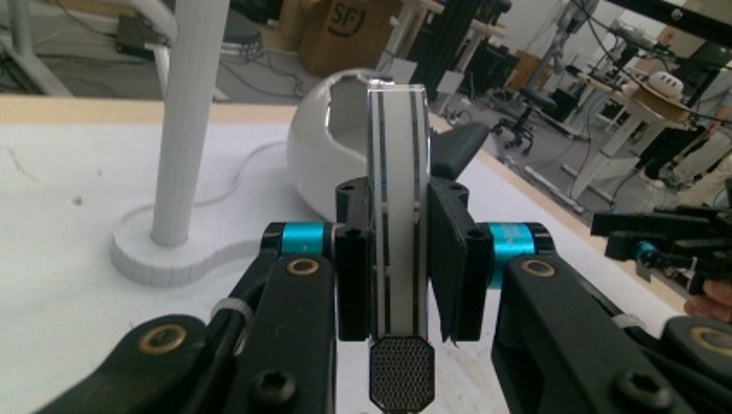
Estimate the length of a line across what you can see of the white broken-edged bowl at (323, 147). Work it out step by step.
Real size ~ 10.3 cm
Opposite edges: (311, 208), (350, 70)
Apparent size = sqrt((350 - 311)**2 + (208 - 70)**2) = 143 px
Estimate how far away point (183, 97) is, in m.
0.173
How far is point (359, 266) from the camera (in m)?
0.077
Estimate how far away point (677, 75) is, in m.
2.322
